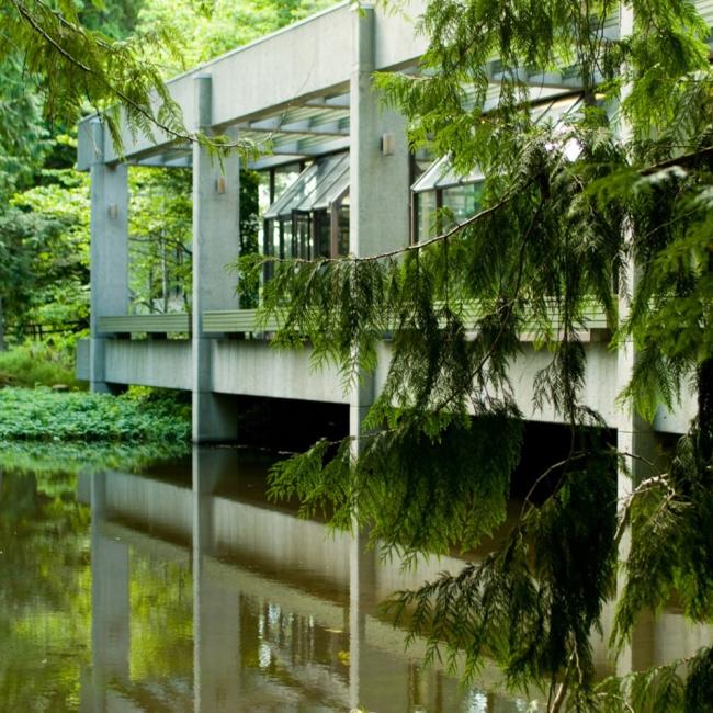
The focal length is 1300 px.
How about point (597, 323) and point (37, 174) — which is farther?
point (37, 174)

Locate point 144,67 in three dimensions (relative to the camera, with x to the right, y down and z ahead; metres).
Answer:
(-0.98, -1.33, 6.00)

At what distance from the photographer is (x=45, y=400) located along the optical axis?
26.8m

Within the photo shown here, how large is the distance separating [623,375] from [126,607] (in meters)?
5.49

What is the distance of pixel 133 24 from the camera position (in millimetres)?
46000

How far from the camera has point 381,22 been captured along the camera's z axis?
1720cm

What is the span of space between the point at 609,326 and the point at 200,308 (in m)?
18.5

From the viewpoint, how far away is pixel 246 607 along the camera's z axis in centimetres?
977

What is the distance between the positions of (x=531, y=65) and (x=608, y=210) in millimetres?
774

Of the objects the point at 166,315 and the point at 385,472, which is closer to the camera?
the point at 385,472

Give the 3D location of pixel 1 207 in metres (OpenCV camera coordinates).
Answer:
(-8.94, -3.74, 32.75)

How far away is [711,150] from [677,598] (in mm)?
7693

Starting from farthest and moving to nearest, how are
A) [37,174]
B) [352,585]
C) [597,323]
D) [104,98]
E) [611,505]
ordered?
[37,174]
[597,323]
[352,585]
[104,98]
[611,505]

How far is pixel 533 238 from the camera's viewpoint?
3818 millimetres

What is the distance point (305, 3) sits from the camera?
35781 millimetres

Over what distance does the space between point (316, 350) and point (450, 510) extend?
659 millimetres

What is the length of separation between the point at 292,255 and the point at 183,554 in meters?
16.5

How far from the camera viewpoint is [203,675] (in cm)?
776

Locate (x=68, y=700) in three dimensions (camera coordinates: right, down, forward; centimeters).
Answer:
(-160, 191, 721)

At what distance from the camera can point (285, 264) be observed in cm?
414

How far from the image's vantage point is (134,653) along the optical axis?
833cm

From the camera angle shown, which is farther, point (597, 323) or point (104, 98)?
point (597, 323)

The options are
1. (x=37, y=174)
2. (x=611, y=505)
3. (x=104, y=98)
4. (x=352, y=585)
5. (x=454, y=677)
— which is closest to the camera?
(x=611, y=505)
